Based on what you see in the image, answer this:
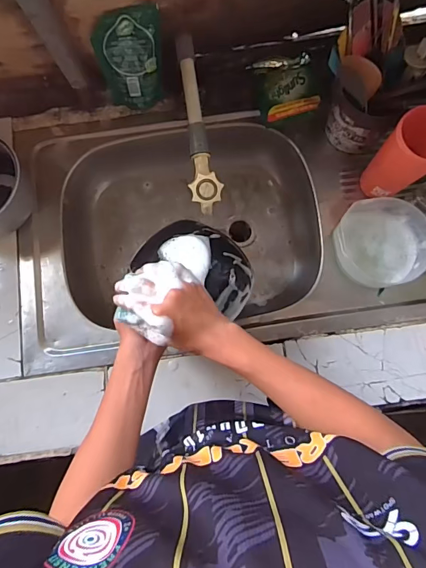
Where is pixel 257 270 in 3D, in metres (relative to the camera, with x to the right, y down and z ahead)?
(0.091, -0.029, 0.834)

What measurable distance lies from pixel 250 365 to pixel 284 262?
413 mm

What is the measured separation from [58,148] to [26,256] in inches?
8.60

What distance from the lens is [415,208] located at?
26.60 inches

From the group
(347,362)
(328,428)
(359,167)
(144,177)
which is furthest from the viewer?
(144,177)

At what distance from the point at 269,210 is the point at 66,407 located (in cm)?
54.4

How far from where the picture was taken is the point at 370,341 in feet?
2.265

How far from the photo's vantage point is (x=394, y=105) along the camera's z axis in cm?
63.6

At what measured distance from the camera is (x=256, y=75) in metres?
0.746

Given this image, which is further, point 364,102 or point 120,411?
point 364,102

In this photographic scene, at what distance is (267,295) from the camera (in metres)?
0.825

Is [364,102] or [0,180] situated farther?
[0,180]

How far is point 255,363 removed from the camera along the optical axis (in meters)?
0.477

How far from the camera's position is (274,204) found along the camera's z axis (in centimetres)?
86.8

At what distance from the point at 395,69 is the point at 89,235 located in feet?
2.051

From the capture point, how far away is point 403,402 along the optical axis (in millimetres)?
681

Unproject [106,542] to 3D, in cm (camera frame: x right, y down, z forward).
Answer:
(-7.3, 17.7, 28.6)

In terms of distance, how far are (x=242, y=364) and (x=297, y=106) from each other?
495 millimetres

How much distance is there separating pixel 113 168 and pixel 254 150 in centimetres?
29.2

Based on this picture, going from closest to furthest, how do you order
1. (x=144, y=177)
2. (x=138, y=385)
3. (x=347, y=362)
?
(x=138, y=385)
(x=347, y=362)
(x=144, y=177)

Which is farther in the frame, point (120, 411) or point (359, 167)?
point (359, 167)

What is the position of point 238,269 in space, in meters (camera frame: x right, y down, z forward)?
(0.036, -0.021, 0.574)

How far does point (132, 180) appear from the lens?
0.845 m
